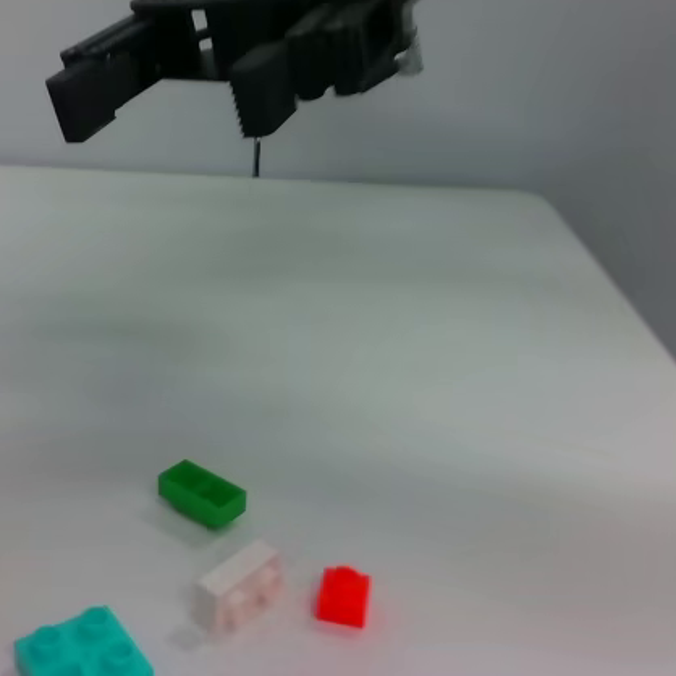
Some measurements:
To grab the small white block at pixel 241,587 from the side while staying clear of the small red block at pixel 345,587, approach from its right or left side, camera's view? left
If the box drawn around the green block at pixel 209,498 is expanded until it covers the small red block at pixel 345,587 too, which vertical edge of the box stays where it was, the left or right one? left
Which way, left or right, should you tell someone standing in front of the camera and facing it to turn so the green block at pixel 209,498 is straight ahead? right
